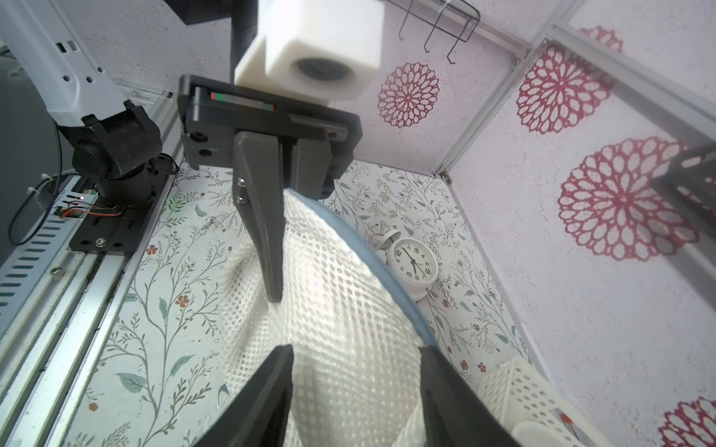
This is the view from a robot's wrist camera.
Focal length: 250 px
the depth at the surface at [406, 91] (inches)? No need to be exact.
Around 27 in.
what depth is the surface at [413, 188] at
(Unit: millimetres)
Around 733 mm.
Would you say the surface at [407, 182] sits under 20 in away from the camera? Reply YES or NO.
NO
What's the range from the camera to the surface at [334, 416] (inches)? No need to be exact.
It's roughly 4 in from the lens.
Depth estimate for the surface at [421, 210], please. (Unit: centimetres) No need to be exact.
I'd say 69 cm.
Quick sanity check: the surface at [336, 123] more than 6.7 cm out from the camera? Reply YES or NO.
YES
